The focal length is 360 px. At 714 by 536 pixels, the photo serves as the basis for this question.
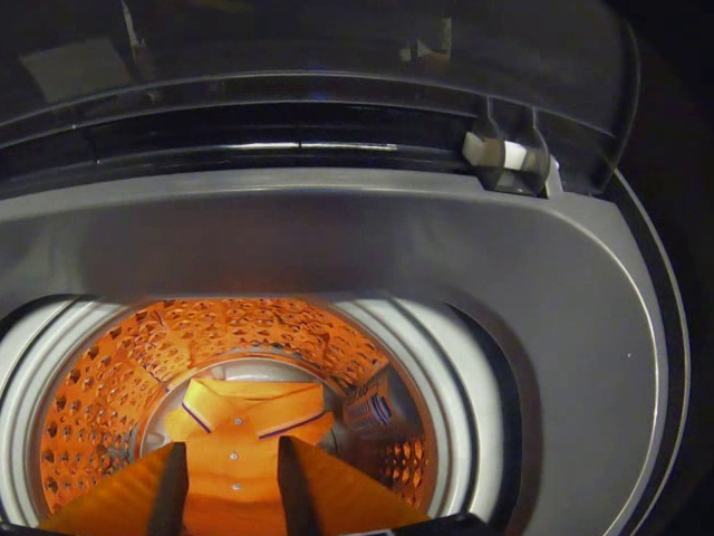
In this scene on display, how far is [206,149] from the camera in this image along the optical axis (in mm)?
114

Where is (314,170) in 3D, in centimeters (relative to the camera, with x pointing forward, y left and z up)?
(11.5, 1.2, 3.7)

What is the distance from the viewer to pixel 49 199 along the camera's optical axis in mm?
93

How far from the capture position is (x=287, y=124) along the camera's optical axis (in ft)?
0.381

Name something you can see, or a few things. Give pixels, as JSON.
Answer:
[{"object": "washing machine", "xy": [219, 246]}]

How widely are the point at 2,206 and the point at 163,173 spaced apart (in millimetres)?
72

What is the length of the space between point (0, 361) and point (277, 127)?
199mm

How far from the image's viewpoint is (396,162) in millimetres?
125

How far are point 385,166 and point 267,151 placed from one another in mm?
42

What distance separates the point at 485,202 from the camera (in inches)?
4.91

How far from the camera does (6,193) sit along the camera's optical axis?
3.55 inches

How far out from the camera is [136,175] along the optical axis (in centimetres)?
10.5

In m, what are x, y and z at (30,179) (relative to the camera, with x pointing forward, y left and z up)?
(0.095, 0.125, 0.047)

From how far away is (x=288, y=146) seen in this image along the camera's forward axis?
0.119m
